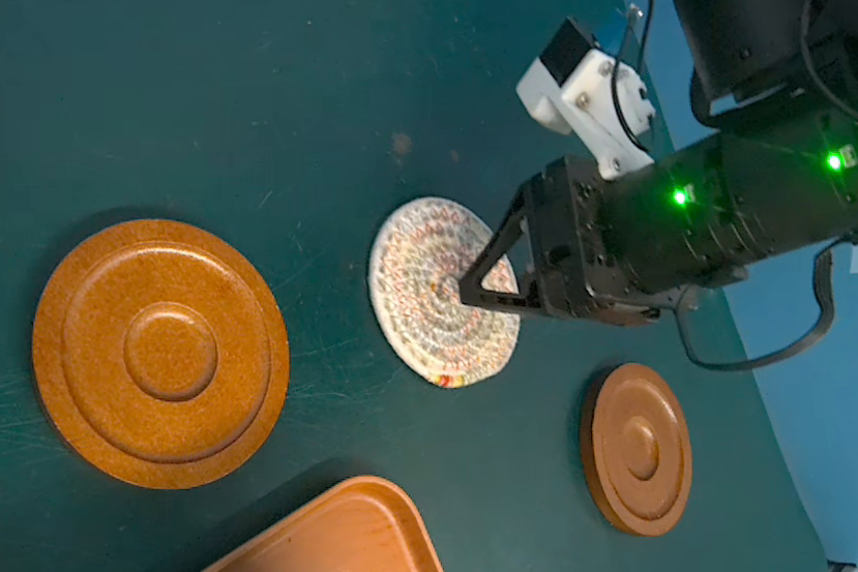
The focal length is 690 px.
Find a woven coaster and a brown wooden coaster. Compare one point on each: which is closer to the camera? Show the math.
Woven coaster: at (448, 338), depth ≈ 38.9 cm
Brown wooden coaster: at (158, 330), depth ≈ 29.7 cm
Depths: 29.7 < 38.9
Closer: brown wooden coaster
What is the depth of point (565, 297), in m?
0.325
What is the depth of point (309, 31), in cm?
37.7
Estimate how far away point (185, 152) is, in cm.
32.3
